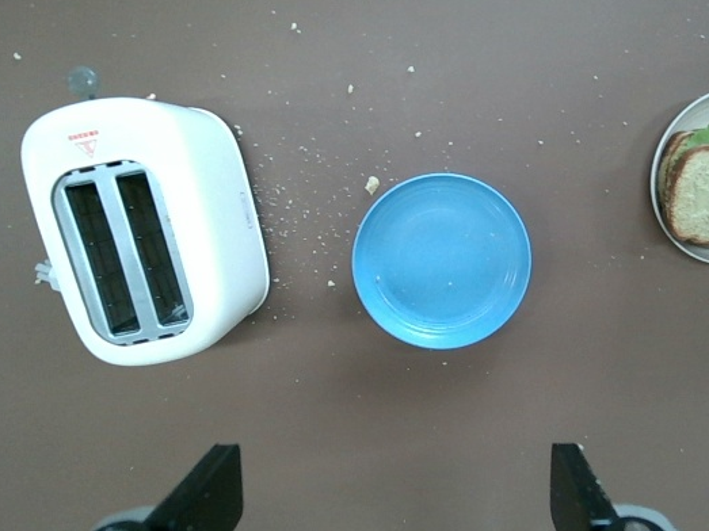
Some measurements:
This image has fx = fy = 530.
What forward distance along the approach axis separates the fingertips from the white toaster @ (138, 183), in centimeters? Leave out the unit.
28.2

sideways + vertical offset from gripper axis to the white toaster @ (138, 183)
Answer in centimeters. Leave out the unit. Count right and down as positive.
-23.5, -9.9

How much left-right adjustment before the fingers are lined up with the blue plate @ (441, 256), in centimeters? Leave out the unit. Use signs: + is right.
2.0

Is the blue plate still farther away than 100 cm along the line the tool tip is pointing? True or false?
False

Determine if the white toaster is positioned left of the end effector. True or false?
True

